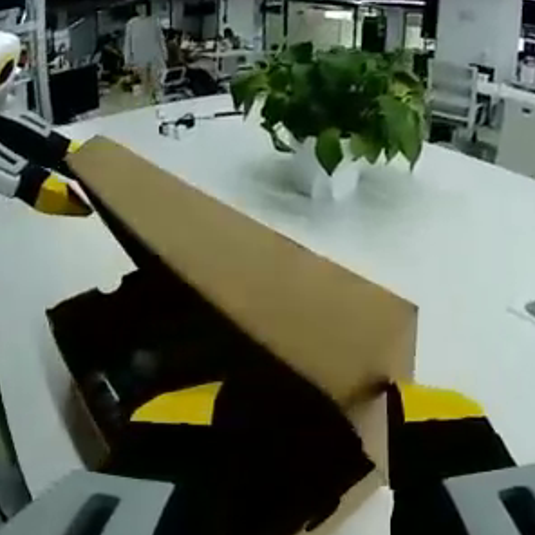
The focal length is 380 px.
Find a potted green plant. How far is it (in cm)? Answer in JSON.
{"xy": [342, 102], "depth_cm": 61.7}
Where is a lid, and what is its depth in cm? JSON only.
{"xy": [250, 273], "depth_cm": 14.1}
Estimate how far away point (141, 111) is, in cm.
149.7
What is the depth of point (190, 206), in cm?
17.9
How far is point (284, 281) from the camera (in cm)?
13.7
